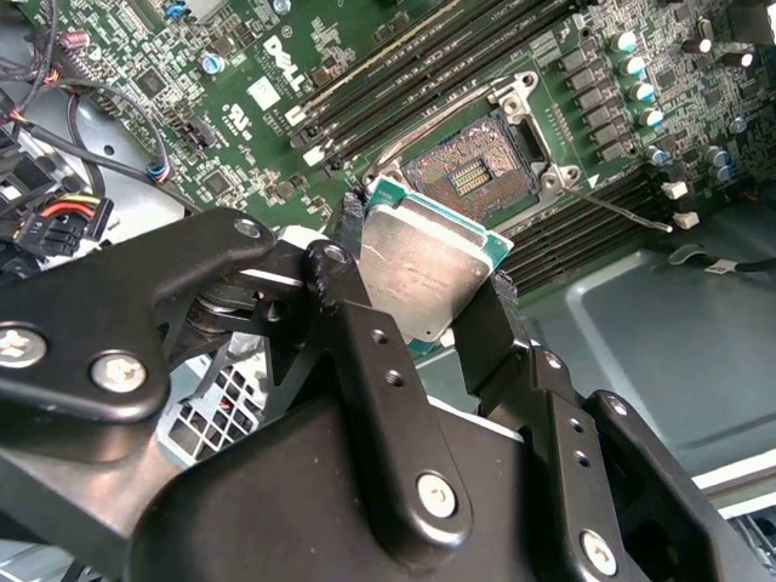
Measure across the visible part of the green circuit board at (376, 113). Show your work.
Actual size ≈ 31.4 cm
Edges: (152, 113), (763, 113)
Apparent size = 763 − 152 = 611 px
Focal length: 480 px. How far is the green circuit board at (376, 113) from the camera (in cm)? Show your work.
Depth = focal length × actual size / apparent size = 480 × 31.4 / 611 = 24.7 cm
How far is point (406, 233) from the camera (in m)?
0.141
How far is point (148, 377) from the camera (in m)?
0.064
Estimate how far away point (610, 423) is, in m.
0.103
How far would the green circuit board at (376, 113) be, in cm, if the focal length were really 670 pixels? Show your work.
Depth = focal length × actual size / apparent size = 670 × 31.4 / 611 = 34.4 cm
